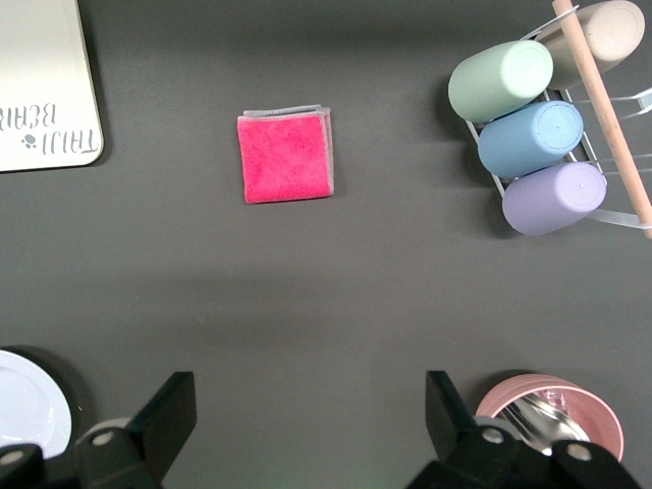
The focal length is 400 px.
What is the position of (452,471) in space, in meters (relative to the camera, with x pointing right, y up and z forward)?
(0.027, -0.049, 0.085)

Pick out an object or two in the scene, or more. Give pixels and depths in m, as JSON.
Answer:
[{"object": "pink cloth", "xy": [285, 156], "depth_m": 0.526}, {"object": "pink bowl", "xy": [555, 408], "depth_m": 0.553}]

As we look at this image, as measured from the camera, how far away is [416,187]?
54.9 centimetres

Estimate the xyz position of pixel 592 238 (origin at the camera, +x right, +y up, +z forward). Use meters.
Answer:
(0.377, 0.010, 0.559)

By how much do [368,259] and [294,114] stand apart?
0.733ft

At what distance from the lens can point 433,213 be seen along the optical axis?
0.555 m

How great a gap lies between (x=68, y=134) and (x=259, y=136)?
0.269 meters

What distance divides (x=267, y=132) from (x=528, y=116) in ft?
1.015

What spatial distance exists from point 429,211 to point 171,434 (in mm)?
481

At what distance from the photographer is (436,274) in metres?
0.573

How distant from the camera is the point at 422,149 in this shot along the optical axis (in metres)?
0.539

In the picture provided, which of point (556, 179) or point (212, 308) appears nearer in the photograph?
point (556, 179)

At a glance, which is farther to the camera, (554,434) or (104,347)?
(104,347)

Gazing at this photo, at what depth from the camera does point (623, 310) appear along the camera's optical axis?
578 millimetres

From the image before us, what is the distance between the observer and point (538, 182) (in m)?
0.421

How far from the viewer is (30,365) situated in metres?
0.581

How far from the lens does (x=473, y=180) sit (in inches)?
21.48

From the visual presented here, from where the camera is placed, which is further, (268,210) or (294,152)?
(268,210)
